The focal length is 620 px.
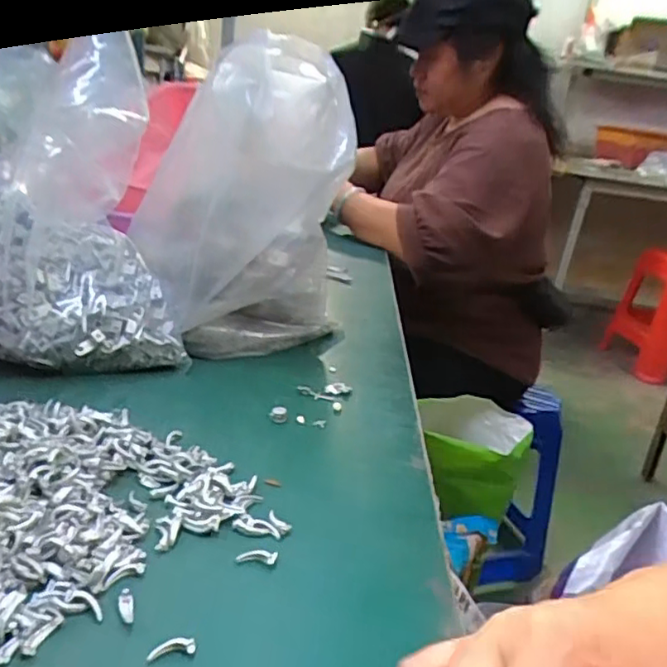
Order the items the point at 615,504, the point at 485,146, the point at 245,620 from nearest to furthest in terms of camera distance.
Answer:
the point at 245,620
the point at 485,146
the point at 615,504

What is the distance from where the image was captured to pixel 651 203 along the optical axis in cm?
211.8

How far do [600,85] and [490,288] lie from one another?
1.02 metres

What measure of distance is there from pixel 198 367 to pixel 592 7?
143.9 centimetres

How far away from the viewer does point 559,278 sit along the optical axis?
6.708 ft

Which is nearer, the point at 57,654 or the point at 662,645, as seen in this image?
the point at 662,645

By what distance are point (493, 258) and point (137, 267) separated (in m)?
0.61

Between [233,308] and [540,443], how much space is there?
883mm

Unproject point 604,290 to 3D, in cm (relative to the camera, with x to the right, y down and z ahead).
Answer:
(112.1, -17.6, 256.3)

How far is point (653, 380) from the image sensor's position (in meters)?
2.15

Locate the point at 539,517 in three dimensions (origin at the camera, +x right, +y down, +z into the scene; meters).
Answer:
(0.417, 0.373, 1.256)

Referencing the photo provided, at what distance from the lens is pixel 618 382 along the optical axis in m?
2.21

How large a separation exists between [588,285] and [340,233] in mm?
1803

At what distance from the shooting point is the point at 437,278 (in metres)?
0.97

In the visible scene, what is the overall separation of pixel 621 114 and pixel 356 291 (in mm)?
1436

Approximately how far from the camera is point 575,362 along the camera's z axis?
7.334 feet

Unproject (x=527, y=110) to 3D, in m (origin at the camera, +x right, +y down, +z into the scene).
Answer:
(0.293, -0.336, 0.935)

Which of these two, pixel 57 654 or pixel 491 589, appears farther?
pixel 491 589

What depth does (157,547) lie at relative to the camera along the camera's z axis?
0.32 meters

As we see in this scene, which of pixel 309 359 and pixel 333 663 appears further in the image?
pixel 309 359

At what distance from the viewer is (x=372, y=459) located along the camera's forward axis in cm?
42.7

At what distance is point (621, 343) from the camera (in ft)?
7.80

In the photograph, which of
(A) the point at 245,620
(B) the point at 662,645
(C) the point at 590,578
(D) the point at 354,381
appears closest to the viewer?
(B) the point at 662,645
